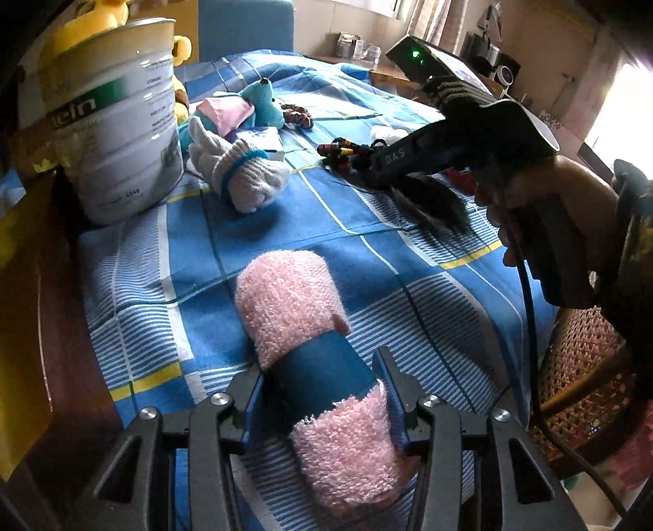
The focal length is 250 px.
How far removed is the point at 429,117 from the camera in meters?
0.466

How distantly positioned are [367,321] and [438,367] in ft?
0.166

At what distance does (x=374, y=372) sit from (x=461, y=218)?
0.636ft

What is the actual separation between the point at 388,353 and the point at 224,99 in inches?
11.83

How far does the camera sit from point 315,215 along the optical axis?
19.4cm

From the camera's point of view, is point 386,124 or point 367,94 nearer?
point 386,124

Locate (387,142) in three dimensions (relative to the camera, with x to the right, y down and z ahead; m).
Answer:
(0.075, -0.168, 0.254)

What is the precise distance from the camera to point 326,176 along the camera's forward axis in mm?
230

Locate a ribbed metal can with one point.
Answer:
(114,123)

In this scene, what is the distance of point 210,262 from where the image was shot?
0.495 ft

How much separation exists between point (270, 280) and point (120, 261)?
132mm

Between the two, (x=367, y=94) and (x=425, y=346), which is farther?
(x=367, y=94)

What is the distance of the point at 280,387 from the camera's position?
3.61 inches

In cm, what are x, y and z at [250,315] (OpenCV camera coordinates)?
(-3.1, 1.3, 10.4)

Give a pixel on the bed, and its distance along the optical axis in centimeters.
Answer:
(367, 253), 16.7 centimeters

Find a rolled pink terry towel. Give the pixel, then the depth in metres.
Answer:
(310,347), 0.092 metres

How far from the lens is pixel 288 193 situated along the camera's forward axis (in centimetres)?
20.6

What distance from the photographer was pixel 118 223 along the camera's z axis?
160 millimetres

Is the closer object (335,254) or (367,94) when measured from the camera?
(335,254)

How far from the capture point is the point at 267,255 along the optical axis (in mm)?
115
